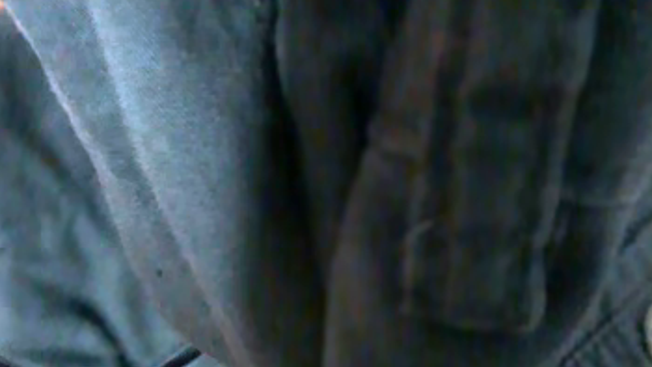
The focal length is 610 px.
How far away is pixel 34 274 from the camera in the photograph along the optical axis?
0.695ft

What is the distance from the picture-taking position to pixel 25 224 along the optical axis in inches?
8.44

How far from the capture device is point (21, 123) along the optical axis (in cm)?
21.8

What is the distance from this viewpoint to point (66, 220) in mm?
216

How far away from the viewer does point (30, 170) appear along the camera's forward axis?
0.712 ft

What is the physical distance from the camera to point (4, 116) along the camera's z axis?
0.217 m

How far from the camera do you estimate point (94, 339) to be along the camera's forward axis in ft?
0.690

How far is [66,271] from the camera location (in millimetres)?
213
